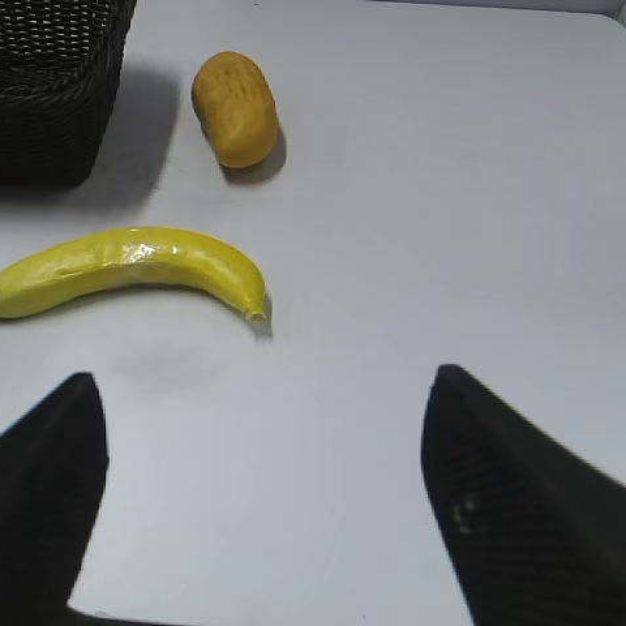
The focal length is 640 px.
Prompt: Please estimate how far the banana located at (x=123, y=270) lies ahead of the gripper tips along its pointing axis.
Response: 289 mm

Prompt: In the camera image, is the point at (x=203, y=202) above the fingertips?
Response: yes

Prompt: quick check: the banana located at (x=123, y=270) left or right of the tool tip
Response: left

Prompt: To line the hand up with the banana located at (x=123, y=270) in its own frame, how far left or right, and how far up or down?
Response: left by 90 mm, down by 89 mm

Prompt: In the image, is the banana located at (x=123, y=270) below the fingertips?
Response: no

